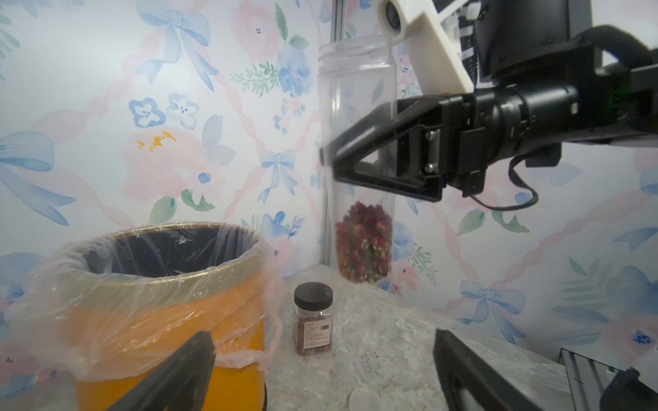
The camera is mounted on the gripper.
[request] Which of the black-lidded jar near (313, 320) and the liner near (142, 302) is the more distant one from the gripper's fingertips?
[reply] The black-lidded jar
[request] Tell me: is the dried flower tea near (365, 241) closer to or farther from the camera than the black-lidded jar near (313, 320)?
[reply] Closer
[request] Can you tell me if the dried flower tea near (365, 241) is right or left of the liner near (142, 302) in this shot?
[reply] Right
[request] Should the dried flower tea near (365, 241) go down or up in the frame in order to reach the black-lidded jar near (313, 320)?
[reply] Down
